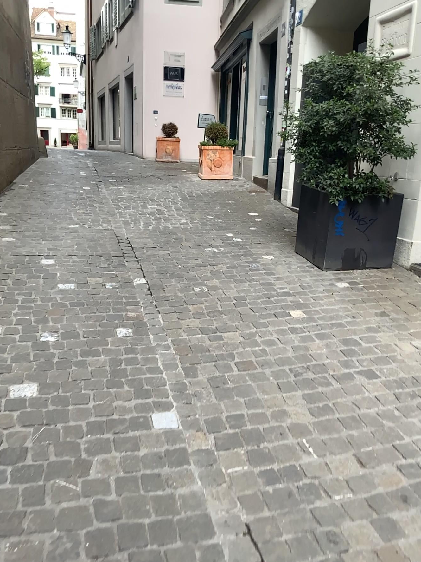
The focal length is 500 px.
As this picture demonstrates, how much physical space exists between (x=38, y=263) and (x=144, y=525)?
8.73ft

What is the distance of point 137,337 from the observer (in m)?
2.85

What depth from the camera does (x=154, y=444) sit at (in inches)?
78.6

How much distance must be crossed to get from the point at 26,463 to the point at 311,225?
2.92 m

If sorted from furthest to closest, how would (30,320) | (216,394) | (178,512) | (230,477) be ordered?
(30,320)
(216,394)
(230,477)
(178,512)

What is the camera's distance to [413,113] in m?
3.91

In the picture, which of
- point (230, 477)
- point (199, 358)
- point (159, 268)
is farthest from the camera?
point (159, 268)

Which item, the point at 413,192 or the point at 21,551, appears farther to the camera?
the point at 413,192

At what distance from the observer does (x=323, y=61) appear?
3959 mm

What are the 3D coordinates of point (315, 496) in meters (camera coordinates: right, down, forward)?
(0.37, 0.76, 1.77)

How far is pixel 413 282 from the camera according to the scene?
3.77 m

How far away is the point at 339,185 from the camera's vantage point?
3.67 meters

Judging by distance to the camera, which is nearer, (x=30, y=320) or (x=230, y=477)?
(x=230, y=477)

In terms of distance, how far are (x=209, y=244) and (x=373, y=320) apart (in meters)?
1.97

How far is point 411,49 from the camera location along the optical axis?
3945mm

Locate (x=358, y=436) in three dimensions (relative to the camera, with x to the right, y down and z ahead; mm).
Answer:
(611, 642, 2075)

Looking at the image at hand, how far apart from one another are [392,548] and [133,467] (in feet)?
2.99

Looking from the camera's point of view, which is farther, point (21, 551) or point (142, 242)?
point (142, 242)

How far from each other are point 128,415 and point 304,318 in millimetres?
1391

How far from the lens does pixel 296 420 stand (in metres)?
2.18

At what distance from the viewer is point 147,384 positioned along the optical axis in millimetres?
2399

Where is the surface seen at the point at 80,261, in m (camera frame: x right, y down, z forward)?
(-1.03, -0.16, 4.01)

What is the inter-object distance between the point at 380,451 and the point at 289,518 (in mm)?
526
